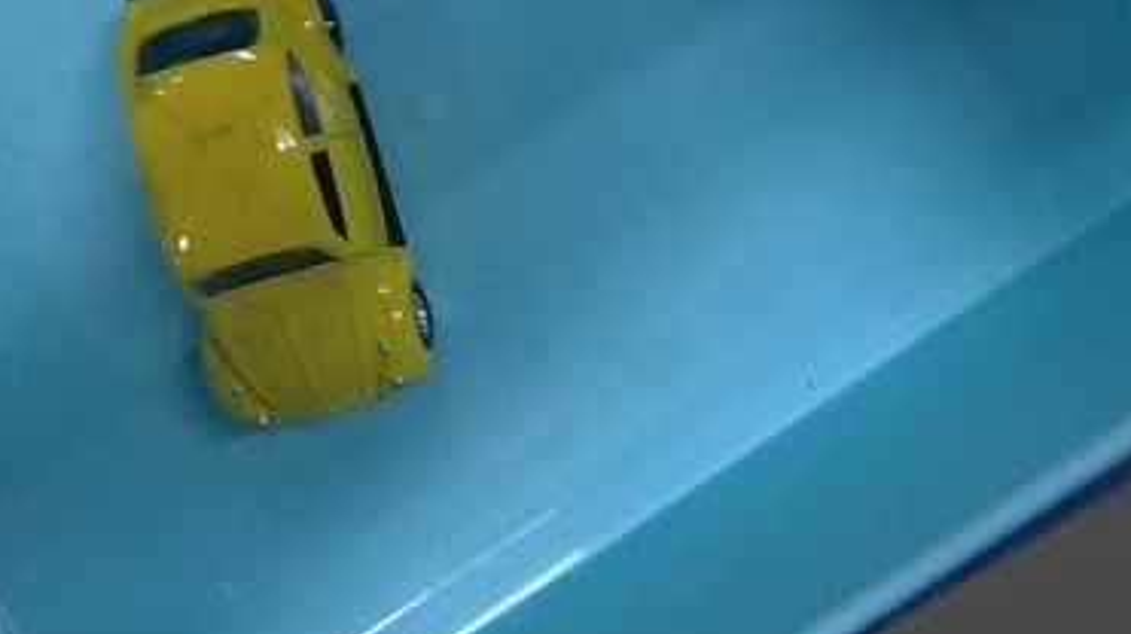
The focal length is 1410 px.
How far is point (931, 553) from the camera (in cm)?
23.8
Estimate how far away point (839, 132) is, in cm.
33.4
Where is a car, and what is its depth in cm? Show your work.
Pixel: (257, 150)
Edge pixels: (155, 221), (378, 150)
Span in the image = sqrt((378 - 155)**2 + (221 - 150)**2) = 234 px
Physical span ~ 4.8 cm
Distance = focal length * physical span / span in the image = 1410 * 4.8 / 234 = 28.9 cm
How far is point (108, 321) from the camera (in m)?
0.331
